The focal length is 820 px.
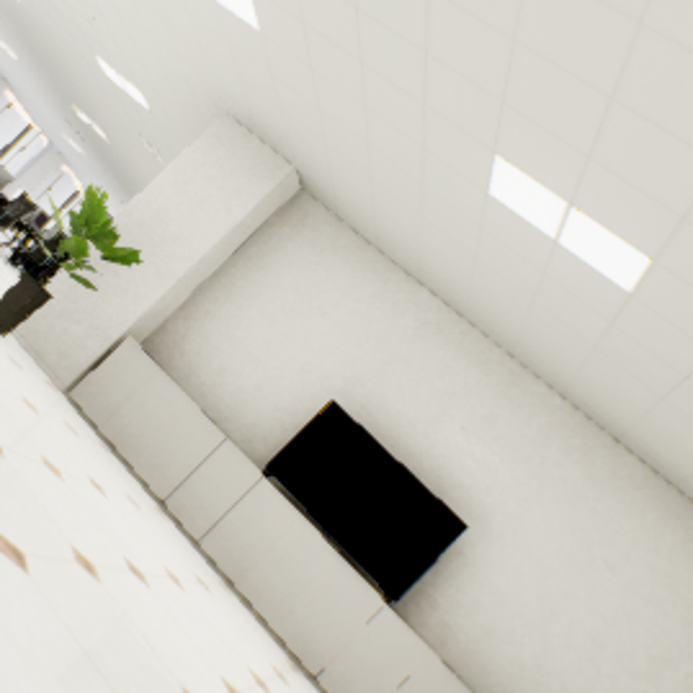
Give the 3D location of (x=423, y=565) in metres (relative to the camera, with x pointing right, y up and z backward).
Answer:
(0.51, -1.65, -6.76)

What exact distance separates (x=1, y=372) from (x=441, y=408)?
3725mm

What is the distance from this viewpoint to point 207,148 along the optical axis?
782cm

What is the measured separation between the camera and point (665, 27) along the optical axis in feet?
10.5

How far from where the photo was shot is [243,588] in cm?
652

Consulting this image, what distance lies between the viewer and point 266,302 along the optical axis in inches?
305

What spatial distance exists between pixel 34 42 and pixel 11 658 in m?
12.7

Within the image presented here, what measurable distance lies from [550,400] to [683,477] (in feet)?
3.59

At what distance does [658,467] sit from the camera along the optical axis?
701 centimetres

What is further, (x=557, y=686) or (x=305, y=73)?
(x=557, y=686)

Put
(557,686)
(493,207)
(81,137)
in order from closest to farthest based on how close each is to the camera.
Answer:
(493,207) < (557,686) < (81,137)

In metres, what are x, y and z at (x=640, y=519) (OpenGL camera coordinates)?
(2.13, -1.28, -7.06)

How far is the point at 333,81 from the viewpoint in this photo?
18.3 ft

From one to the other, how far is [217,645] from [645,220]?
3.10m

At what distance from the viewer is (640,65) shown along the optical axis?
3463mm

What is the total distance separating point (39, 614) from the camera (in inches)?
103

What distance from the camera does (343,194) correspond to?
23.9 ft

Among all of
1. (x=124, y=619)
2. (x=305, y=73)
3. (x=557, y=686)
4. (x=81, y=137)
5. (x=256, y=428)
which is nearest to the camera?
(x=124, y=619)

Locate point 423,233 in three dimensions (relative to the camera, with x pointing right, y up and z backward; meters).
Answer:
(0.54, 0.91, -6.63)

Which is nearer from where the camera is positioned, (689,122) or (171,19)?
(689,122)

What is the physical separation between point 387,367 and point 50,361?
3.06 m

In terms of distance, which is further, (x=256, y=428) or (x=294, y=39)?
(x=256, y=428)

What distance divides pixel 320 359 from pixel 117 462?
2.04 m
